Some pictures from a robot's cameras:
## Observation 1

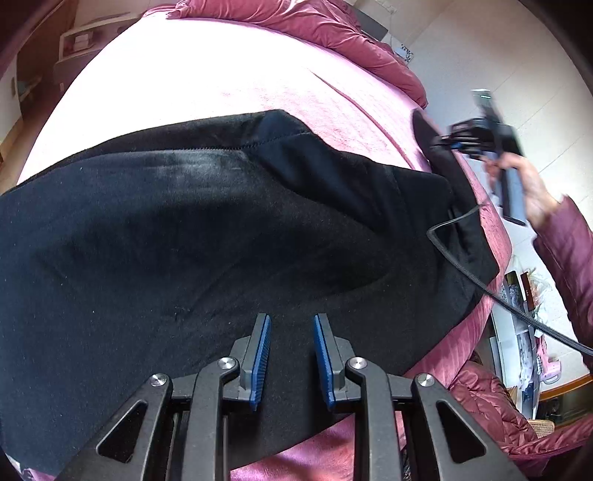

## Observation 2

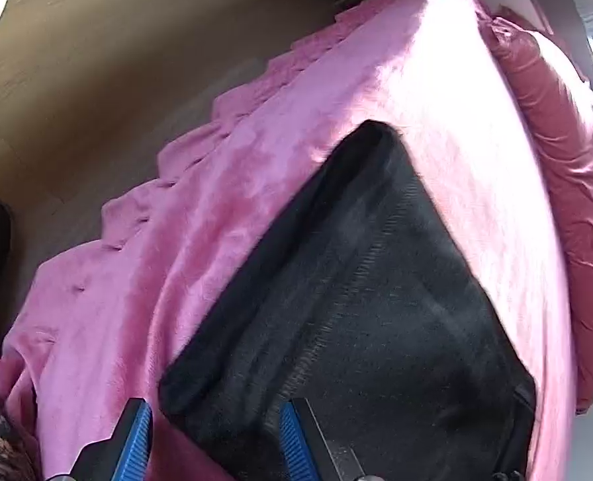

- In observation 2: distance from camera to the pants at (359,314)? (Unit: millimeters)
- 167 millimeters
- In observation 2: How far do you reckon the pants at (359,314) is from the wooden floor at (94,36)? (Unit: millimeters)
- 696 millimeters
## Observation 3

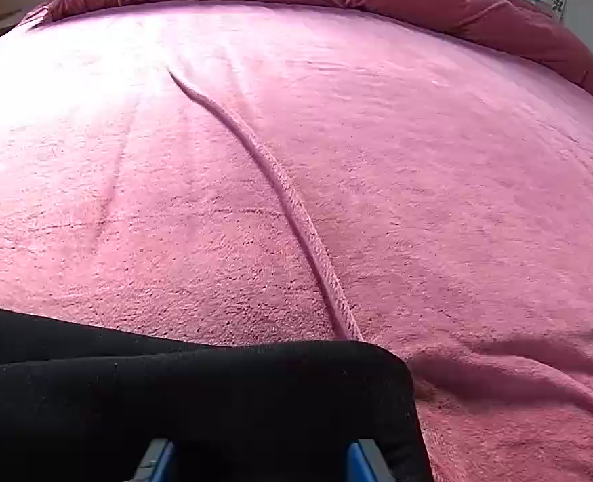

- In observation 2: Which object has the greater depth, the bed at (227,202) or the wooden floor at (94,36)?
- the wooden floor
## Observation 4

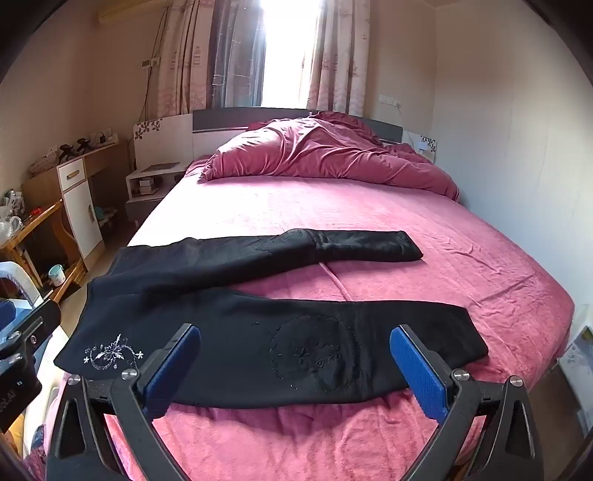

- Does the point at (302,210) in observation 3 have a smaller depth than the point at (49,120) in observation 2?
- yes
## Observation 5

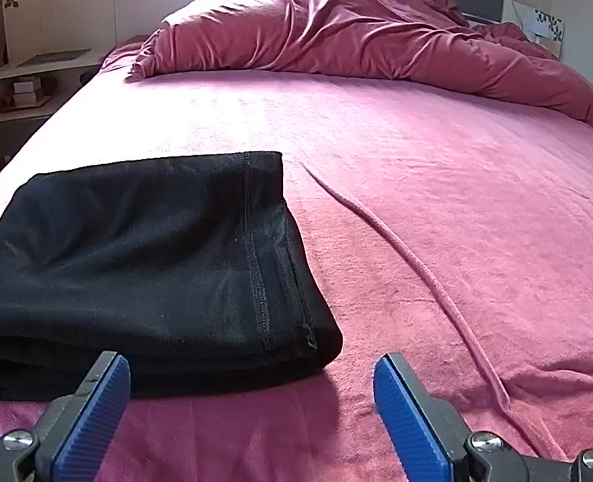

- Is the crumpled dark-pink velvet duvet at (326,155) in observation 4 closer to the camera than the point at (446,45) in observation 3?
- no
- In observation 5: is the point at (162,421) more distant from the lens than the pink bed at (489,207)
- no
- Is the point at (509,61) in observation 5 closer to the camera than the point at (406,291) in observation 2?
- no
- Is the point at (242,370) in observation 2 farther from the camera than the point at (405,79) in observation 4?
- no
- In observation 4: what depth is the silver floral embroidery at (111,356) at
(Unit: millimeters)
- 235 millimeters
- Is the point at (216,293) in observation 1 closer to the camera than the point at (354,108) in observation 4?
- yes
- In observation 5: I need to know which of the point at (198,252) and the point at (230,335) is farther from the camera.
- the point at (198,252)
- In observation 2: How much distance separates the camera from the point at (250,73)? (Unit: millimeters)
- 860 millimeters
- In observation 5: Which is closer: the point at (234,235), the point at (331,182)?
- the point at (234,235)
